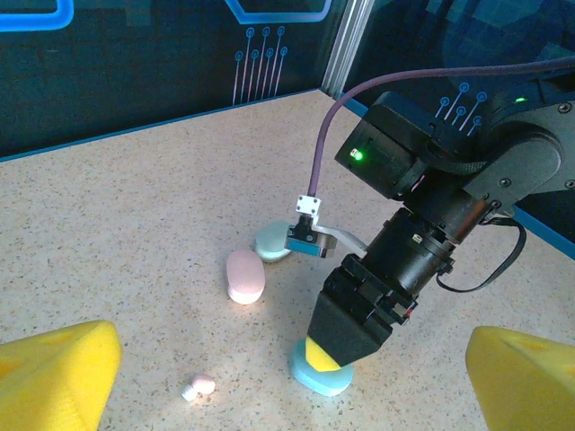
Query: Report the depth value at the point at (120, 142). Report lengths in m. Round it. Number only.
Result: 0.51
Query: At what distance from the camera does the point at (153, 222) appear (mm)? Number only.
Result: 421
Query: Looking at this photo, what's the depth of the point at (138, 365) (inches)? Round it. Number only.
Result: 12
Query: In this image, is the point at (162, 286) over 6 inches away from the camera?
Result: Yes
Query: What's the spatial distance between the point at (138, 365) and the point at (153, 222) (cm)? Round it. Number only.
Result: 17
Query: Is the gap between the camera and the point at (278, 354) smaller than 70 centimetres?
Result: Yes
